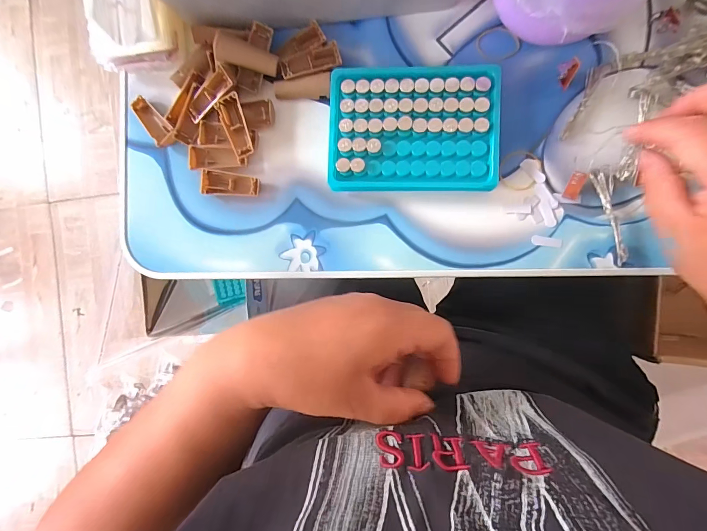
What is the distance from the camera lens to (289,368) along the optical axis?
179 mm

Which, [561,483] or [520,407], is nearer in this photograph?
[561,483]

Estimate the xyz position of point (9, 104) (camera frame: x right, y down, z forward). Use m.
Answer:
(-0.937, -0.439, 0.951)

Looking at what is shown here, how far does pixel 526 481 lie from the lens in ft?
0.54

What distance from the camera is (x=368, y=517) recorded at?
15.6cm

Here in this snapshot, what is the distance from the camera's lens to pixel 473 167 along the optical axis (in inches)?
10.74

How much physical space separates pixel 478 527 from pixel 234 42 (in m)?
0.35

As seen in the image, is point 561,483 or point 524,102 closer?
point 561,483

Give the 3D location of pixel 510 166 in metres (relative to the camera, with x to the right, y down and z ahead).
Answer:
(0.128, -0.080, 0.284)

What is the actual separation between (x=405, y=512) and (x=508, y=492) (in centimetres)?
4.8

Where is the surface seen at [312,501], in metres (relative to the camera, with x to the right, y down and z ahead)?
(-0.019, 0.112, 0.165)

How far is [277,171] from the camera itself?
30.3 cm

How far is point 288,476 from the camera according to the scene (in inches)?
6.94

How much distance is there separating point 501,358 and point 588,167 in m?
0.17

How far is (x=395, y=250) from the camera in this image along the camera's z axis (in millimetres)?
294

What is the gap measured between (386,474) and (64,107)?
124.5 cm

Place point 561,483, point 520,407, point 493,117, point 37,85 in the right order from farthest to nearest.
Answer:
point 37,85 > point 493,117 > point 520,407 > point 561,483

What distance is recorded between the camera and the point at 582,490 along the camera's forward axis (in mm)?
158

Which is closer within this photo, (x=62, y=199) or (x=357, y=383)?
(x=357, y=383)

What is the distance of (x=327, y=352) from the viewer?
18.0 cm

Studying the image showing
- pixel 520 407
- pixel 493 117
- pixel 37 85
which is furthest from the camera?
pixel 37 85

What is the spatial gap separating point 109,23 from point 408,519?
38.0 centimetres

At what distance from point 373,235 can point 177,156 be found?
0.19m
